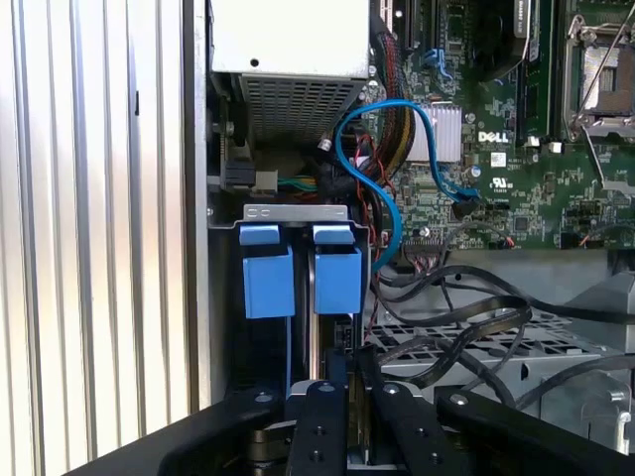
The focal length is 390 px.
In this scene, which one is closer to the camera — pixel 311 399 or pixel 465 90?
pixel 311 399

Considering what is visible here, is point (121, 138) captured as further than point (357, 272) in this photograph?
Yes

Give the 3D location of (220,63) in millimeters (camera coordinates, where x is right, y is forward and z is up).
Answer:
(-36, 146, 67)

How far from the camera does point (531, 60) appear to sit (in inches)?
11.66

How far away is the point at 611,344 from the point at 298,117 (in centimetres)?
25.0

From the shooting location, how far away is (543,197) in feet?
1.050

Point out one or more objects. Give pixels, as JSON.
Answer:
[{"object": "looping blue cable", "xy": [394, 209]}]

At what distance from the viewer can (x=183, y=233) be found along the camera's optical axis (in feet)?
0.991

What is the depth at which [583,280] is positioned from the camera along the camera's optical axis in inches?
13.51

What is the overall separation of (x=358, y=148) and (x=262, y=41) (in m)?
0.122

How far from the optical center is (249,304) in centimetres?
16.2

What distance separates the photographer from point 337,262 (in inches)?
6.53

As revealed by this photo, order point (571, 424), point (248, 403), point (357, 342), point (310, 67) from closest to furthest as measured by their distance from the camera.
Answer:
point (248, 403)
point (310, 67)
point (357, 342)
point (571, 424)

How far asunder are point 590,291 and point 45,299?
398mm

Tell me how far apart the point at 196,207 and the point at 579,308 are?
27.4cm

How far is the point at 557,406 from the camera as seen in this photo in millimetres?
230

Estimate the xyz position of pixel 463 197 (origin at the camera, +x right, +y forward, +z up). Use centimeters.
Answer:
(11.6, 30.9, 3.6)

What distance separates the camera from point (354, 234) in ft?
0.550
